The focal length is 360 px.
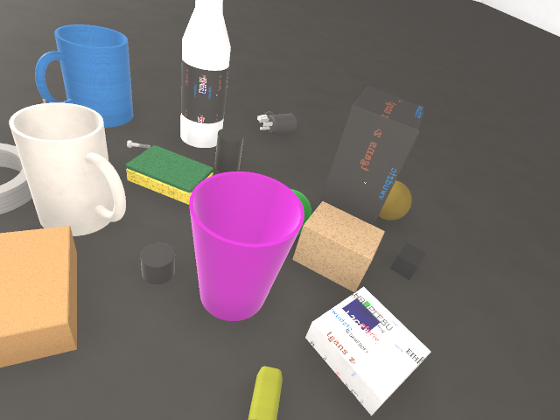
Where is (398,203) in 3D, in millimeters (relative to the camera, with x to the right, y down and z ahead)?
(152, -8, 452)

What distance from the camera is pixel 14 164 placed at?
0.422 meters

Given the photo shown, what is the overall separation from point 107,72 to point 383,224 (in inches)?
16.26

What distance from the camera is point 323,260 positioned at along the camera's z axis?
0.378 metres

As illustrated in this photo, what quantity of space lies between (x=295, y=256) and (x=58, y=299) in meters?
0.216

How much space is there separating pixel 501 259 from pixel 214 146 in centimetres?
43.7

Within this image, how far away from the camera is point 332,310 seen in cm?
32.5

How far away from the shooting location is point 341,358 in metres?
0.295

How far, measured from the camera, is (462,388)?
0.319 metres

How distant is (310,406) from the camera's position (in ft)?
0.937

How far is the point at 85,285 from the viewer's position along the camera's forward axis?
1.090 feet

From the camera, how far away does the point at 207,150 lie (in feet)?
1.743

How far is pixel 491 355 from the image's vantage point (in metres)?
0.351

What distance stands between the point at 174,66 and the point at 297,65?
0.313m

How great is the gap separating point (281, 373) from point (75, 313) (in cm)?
17.4

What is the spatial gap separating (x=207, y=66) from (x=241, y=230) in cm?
23.5

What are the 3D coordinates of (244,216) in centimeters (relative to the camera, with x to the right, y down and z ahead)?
(-3.2, 0.6, 33.7)

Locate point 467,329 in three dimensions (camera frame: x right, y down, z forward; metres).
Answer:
(0.201, 0.128, 0.371)
